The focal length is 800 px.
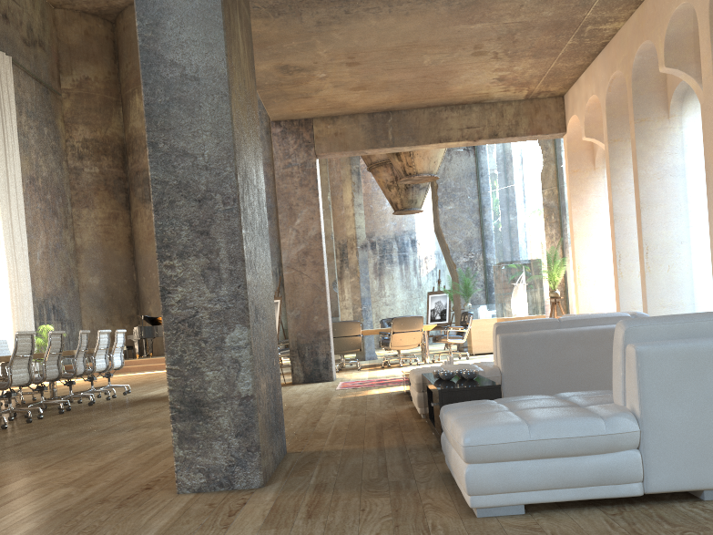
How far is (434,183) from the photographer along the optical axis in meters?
18.7

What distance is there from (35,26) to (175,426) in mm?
23597

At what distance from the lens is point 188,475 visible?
157 inches

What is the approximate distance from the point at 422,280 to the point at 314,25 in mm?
17567

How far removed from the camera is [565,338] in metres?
6.30

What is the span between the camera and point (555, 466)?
9.86 feet

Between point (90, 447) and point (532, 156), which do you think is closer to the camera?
point (90, 447)

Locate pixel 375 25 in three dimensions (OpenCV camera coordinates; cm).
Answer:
(20, -247, 855)

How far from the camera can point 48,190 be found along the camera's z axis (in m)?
24.0

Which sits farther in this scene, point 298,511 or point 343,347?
point 343,347

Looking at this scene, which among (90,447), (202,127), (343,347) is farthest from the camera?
(343,347)

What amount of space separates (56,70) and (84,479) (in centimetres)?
2376

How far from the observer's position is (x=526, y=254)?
28.7 metres

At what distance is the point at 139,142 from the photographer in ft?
86.1

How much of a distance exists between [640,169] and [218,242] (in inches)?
246

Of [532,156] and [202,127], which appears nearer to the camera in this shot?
[202,127]

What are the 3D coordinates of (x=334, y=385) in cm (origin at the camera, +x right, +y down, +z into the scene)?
(-29, 160, 1069)

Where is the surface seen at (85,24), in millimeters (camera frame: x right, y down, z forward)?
(-8760, -7791, 26713)

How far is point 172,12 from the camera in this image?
13.6 ft

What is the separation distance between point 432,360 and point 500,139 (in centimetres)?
455

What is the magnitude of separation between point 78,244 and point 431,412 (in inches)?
873

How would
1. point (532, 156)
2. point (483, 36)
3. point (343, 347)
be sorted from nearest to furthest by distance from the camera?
point (483, 36)
point (343, 347)
point (532, 156)

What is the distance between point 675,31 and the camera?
795cm
